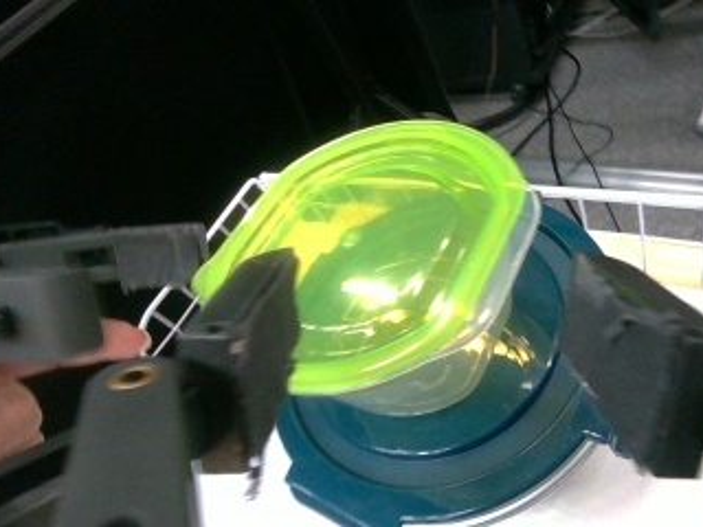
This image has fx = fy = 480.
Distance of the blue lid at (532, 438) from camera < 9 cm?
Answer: No.
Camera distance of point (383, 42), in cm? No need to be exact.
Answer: 152 cm.
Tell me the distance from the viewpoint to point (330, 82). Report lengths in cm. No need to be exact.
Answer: 157 cm.
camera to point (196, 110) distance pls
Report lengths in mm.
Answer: 1264 mm.
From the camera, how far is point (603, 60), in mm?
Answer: 1577 mm.
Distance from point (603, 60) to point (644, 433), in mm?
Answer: 1865 mm.
